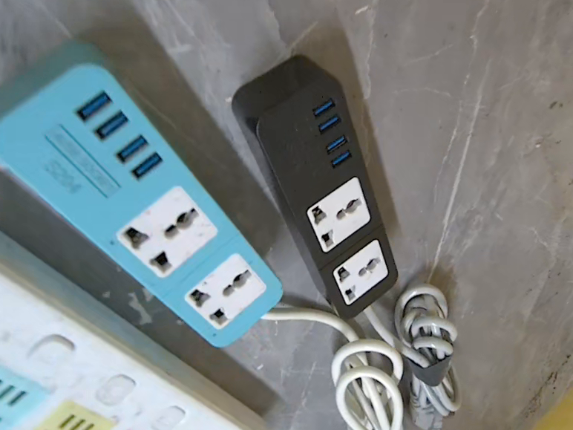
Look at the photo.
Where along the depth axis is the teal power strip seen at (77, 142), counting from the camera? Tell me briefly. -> The teal power strip seen at (77, 142) is at a depth of 0.187 meters.
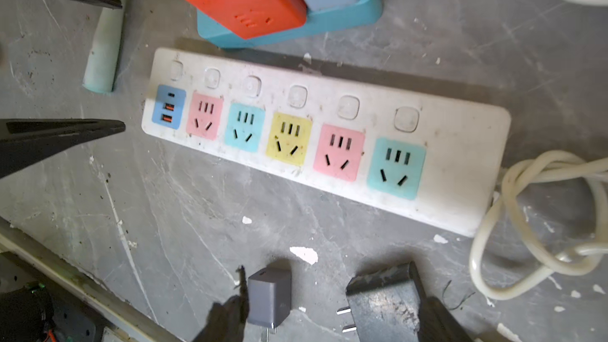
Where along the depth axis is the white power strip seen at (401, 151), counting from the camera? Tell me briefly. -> The white power strip seen at (401, 151) is at a depth of 0.189 meters.
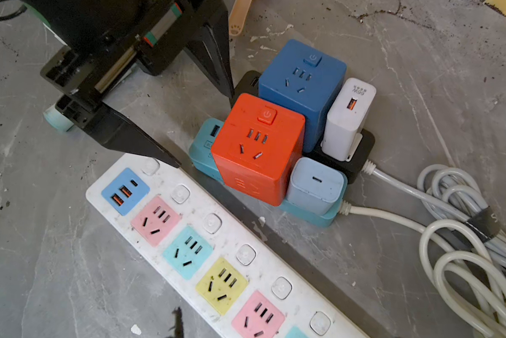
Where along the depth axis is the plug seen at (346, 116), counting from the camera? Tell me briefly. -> The plug seen at (346, 116) is at a depth of 0.242 meters.
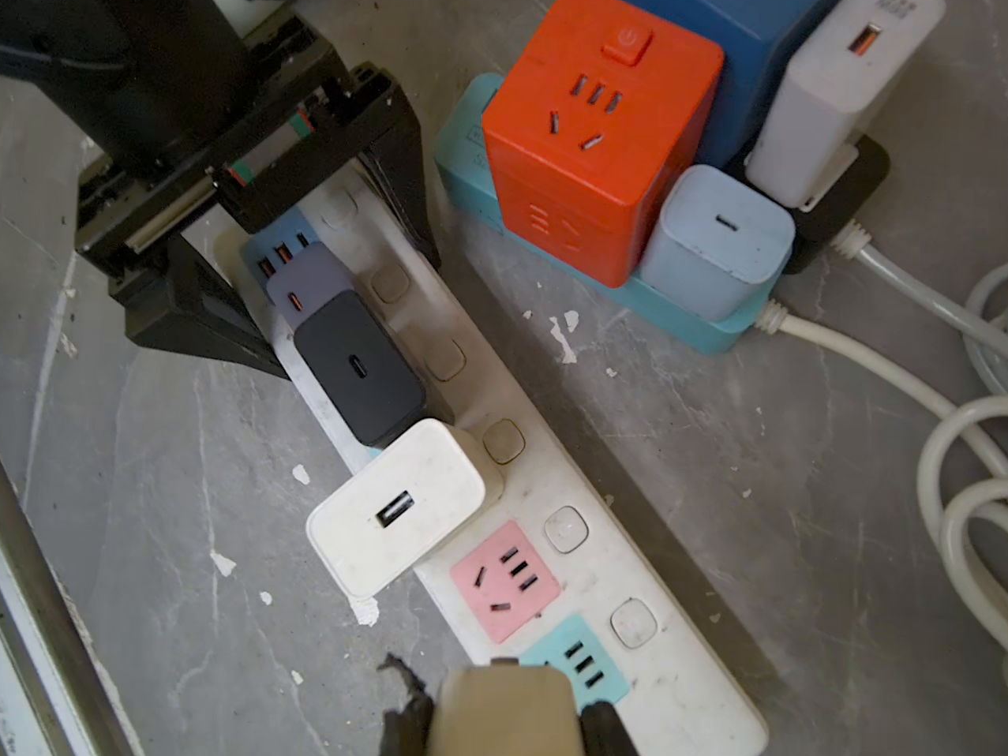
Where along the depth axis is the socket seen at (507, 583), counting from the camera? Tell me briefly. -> The socket seen at (507, 583) is at a depth of 0.211 meters.
